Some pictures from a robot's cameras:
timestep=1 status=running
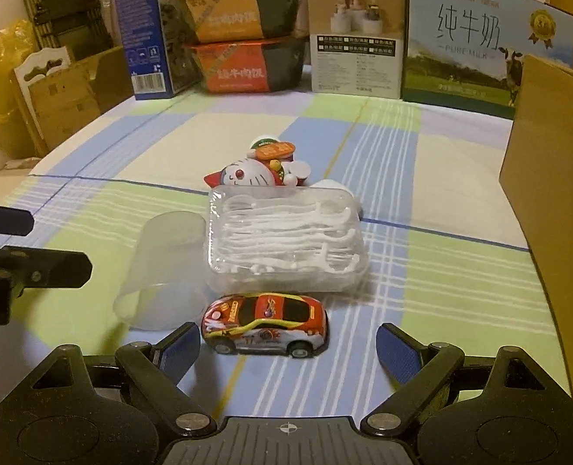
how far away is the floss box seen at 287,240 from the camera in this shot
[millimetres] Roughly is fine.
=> about 168 millimetres
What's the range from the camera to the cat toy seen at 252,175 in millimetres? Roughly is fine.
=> about 214 millimetres
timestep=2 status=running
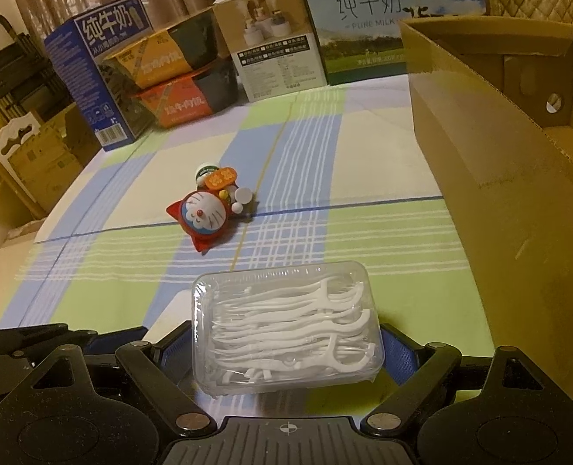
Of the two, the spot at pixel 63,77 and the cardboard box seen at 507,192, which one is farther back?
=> the spot at pixel 63,77
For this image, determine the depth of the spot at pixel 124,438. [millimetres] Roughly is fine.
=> about 46 millimetres
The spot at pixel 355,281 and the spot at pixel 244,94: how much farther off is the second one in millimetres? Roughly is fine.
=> about 392 millimetres
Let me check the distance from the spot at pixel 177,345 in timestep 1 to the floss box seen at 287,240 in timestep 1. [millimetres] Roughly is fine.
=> about 81 millimetres
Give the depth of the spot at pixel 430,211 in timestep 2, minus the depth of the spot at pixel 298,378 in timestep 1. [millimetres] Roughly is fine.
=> 95 millimetres
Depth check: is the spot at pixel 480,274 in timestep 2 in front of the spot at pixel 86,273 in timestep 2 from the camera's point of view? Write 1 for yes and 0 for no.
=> 1
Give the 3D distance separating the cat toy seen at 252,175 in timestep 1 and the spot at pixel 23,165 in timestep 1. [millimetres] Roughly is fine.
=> about 1409 millimetres
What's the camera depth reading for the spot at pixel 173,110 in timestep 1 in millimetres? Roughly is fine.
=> about 436 millimetres
